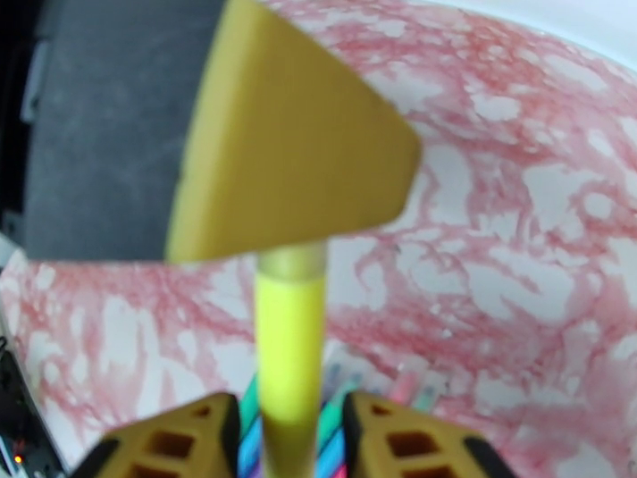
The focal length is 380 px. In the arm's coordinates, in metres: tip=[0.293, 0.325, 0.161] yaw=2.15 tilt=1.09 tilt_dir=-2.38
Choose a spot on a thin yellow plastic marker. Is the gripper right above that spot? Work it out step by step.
Thin yellow plastic marker: pixel (289, 297)
Spot straight below the gripper: (301, 413)
Gap right in the picture ≈ 0.009 m, ignoring height (the point only appears left of the landing spot because of the viewpoint)
Gap up in the picture ≈ 0.019 m
Picture right, in the arm's axes = (cos(yaw), sin(yaw)) = (cos(2.15), sin(2.15)) = (-0.547, 0.837)
Picture up, in the arm's axes = (-sin(yaw), cos(yaw)) = (-0.837, -0.547)
Move = gap right × picture right + gap up × picture up = 0.009 × (-0.547, 0.837) + 0.019 × (-0.837, -0.547) = (-0.021, -0.003) m
Goal = tip + move = (0.293, 0.325) + (-0.021, -0.003) = (0.272, 0.322) m
Length of the move = √((-0.021)² + (-0.003)²) = 0.021 m
Lined up (within 0.02 m)? 0.021 ≥ 0.02, so no
